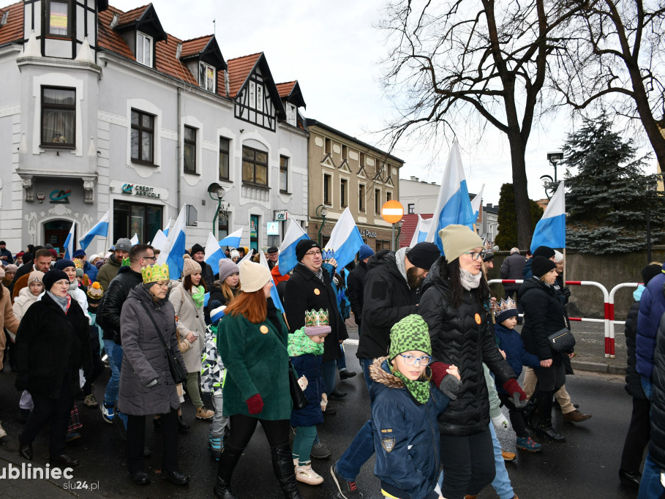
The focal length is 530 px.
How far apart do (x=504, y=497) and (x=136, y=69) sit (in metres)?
18.4

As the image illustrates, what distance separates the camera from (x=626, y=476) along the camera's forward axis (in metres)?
4.22

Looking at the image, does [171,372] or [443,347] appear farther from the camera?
[171,372]

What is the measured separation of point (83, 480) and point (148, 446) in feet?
2.66

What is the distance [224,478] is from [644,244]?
13.2 m

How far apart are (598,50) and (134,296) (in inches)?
580

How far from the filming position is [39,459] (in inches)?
183

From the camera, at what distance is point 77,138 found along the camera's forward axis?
53.2 feet

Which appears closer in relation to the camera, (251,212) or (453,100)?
(453,100)

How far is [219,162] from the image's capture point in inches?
873

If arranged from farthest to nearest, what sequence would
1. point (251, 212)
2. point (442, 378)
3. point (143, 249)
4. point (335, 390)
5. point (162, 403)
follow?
point (251, 212) → point (335, 390) → point (143, 249) → point (162, 403) → point (442, 378)

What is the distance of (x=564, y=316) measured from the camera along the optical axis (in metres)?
5.28

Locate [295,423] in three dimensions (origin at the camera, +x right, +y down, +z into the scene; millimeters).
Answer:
(-294, 1364, 4122)

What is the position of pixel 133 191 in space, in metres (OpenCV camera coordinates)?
(-6.89, -2.01, 18.02)

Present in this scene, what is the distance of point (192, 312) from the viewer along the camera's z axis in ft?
18.5

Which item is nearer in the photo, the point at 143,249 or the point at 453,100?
the point at 143,249

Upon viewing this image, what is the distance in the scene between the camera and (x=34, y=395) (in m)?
4.53

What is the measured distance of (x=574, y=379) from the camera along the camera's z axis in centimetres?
763

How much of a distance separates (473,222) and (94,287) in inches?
196

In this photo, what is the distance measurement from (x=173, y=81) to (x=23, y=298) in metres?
15.6

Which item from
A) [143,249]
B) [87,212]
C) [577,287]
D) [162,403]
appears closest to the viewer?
[162,403]

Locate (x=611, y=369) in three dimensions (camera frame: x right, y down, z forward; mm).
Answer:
(4107, 1760, 7870)

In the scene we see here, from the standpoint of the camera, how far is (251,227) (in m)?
24.2
